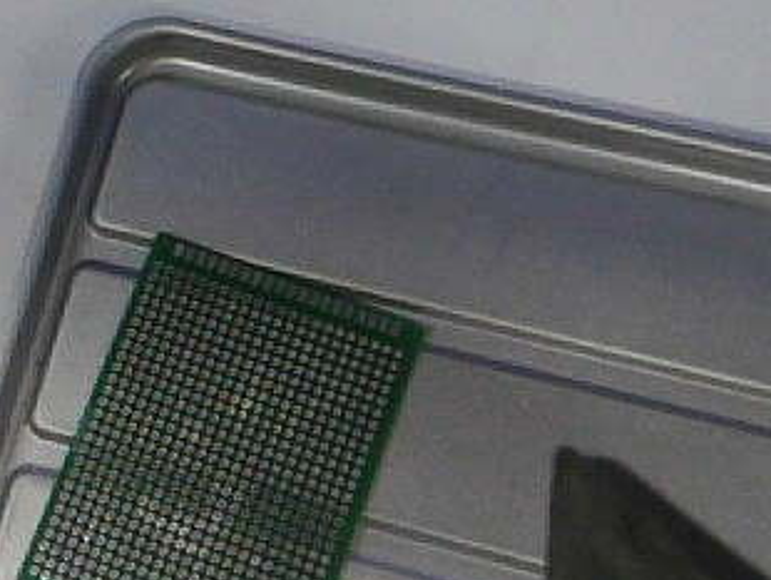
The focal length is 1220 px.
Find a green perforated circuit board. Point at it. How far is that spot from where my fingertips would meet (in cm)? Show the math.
Where the fingertips would meet: pixel (257, 564), depth ≈ 11.7 cm
Green perforated circuit board: pixel (215, 481), depth ≈ 24.7 cm
Forward = object depth - fingertip depth = 24.7 - 11.7 = 13.0 cm
Right of the fingertips ≈ -0.5 cm
Down from the fingertips ≈ 1.9 cm
Total distance = sqrt(forward^2 + right^2 + down^2) = sqrt(13.0^2 + (-0.5)^2 + 1.9^2) = 13.1 cm
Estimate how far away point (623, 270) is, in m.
0.251
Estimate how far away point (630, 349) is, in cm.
24.8
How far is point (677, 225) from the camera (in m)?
0.252
